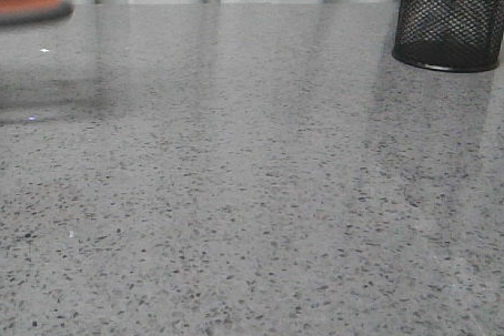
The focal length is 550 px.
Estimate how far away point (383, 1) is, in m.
0.710
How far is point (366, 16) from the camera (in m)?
0.719
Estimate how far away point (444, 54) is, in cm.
42.3
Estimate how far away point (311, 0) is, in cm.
67.0
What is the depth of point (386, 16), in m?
0.713
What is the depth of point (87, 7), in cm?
67.7
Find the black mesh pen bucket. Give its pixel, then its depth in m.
(456, 22), 0.409 m
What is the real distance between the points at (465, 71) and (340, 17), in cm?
31.9
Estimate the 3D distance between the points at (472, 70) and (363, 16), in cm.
31.6
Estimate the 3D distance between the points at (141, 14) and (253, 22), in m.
0.140
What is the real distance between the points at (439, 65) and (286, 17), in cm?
27.6
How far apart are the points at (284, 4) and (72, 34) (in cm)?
26.6
